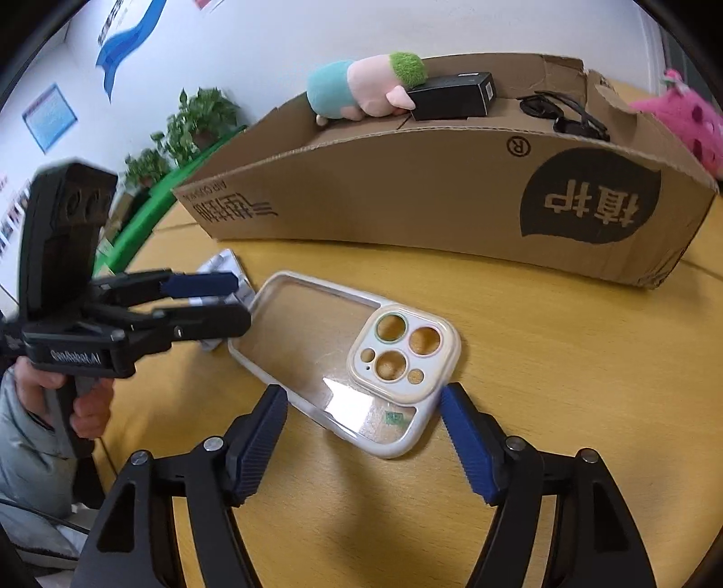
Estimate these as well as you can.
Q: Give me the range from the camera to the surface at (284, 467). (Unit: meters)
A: Roughly 0.131 m.
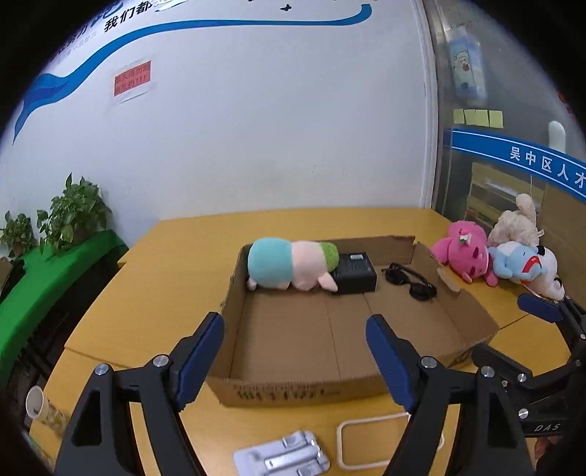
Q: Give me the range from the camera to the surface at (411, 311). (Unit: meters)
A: Roughly 0.402 m.
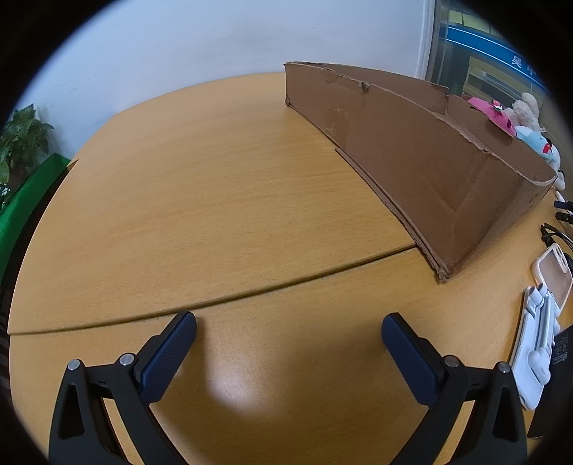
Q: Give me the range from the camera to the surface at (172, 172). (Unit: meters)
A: Roughly 0.220 m.
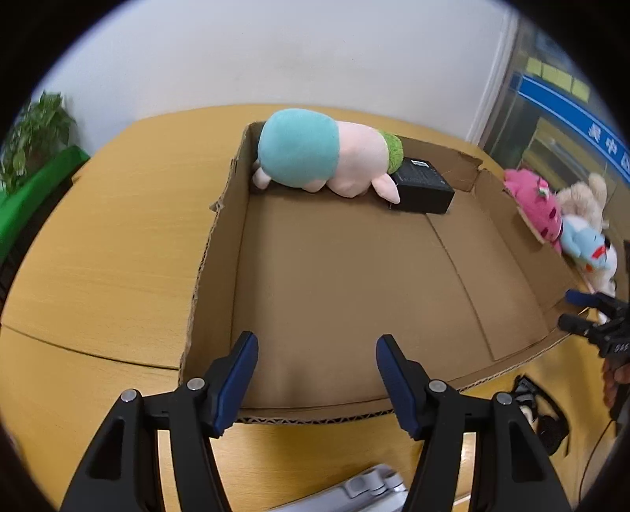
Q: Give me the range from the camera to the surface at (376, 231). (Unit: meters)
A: Roughly 0.288 m.
